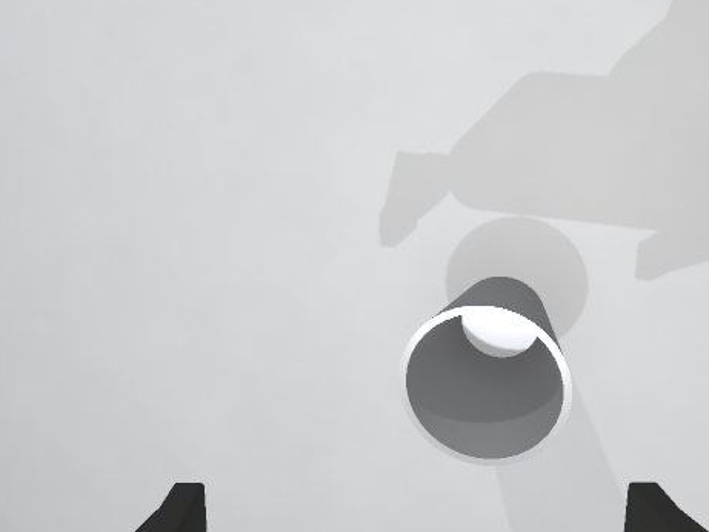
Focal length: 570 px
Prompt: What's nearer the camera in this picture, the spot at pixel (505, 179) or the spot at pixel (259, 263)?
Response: spot at pixel (505, 179)

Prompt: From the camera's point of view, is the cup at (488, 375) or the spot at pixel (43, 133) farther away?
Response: spot at pixel (43, 133)

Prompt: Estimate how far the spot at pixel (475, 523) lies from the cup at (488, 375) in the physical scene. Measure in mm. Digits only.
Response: 107

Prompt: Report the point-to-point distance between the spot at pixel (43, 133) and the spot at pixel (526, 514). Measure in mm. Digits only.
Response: 366

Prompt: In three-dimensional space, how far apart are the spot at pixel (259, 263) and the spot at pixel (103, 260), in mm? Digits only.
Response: 109

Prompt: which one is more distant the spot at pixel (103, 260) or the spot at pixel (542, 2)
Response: spot at pixel (103, 260)

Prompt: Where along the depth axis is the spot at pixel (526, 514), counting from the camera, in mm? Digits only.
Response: 313

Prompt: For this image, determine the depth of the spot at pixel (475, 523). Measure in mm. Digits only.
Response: 324

